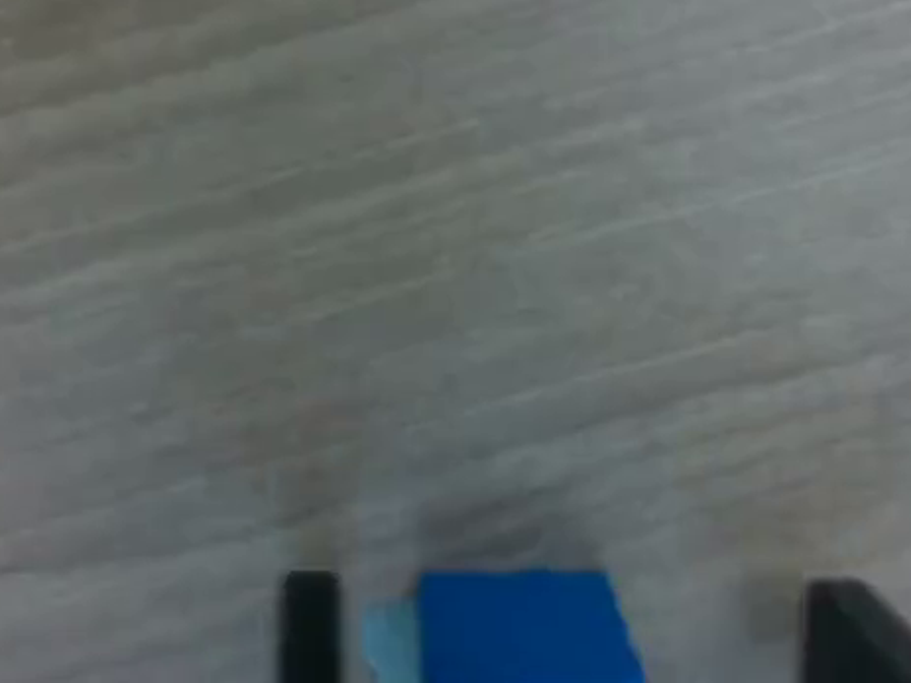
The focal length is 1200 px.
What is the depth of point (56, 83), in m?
0.149
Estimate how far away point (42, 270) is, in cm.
15.4
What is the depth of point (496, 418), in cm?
15.7
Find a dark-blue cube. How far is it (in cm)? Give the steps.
Pixel: (524, 624)
Edges: (422, 626), (626, 626)
Size in pixels = 626 - 422 = 204 px
Physical size ≈ 2.5 cm
Distance from the camera = focal length * physical size / size in pixels = 1200 * 2.5 / 204 = 14.7 cm
